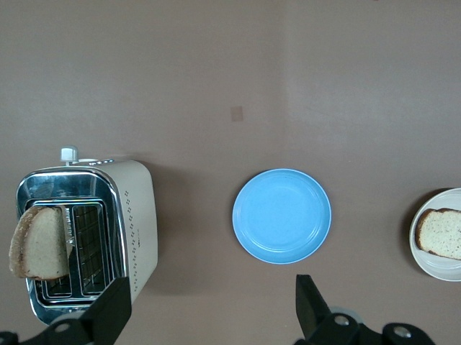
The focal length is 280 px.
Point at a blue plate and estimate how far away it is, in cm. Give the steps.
Position in the image: (282, 208)
Endpoints: (233, 216), (330, 216)
Size in pixels = 330 - 233 = 97 px
Actual size ≈ 19.8 cm
Distance = focal length · actual size / size in pixels = 280 · 19.8 / 97 = 57.2 cm
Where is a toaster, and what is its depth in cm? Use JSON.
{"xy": [104, 199], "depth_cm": 39.7}
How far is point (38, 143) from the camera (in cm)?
56.9
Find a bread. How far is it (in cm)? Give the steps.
Position in the image: (437, 233)
Endpoints: (437, 210), (437, 255)
Size in pixels = 255 - 210 = 45 px
Actual size ≈ 9.6 cm
Distance = focal length · actual size / size in pixels = 280 · 9.6 / 45 = 59.7 cm
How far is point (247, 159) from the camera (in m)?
0.570
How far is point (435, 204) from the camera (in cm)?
56.9
